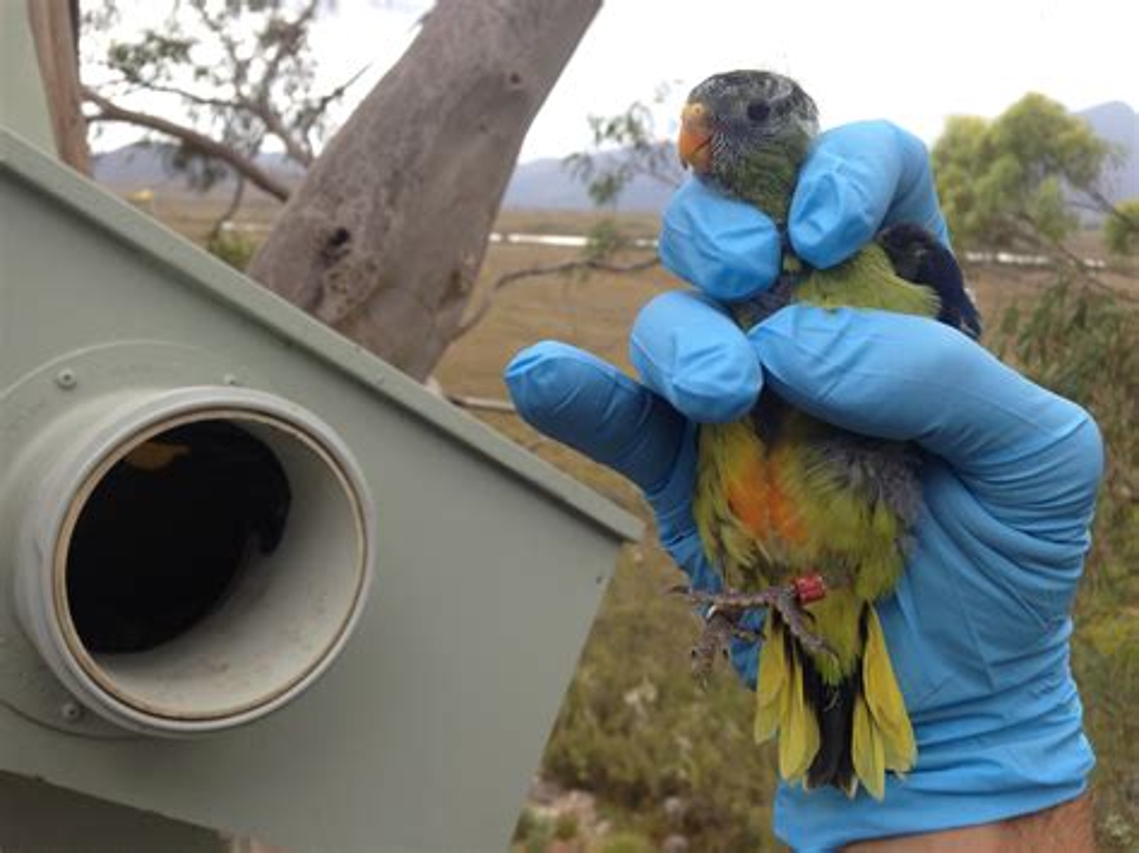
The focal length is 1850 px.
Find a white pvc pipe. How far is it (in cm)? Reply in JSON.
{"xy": [258, 599], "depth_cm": 39.6}
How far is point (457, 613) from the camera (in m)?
0.413
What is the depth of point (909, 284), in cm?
40.5
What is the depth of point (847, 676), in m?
0.403
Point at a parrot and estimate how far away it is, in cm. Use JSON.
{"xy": [808, 474], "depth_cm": 39.5}
